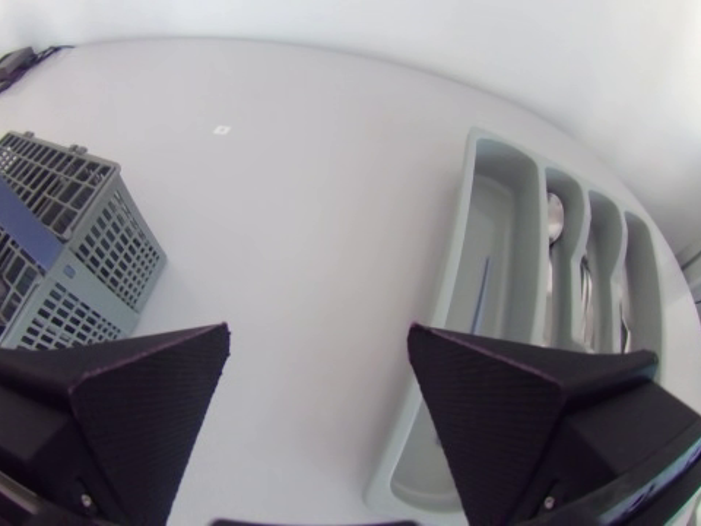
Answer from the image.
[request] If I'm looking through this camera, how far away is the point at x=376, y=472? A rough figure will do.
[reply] Approximately 18 centimetres
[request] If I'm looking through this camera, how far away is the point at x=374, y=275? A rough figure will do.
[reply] Approximately 29 centimetres
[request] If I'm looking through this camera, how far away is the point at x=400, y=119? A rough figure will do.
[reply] Approximately 40 centimetres
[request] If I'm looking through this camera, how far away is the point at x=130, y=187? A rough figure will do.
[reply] Approximately 30 centimetres
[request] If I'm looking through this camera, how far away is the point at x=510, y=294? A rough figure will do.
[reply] Approximately 28 centimetres
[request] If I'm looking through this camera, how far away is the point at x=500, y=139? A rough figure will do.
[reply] Approximately 32 centimetres
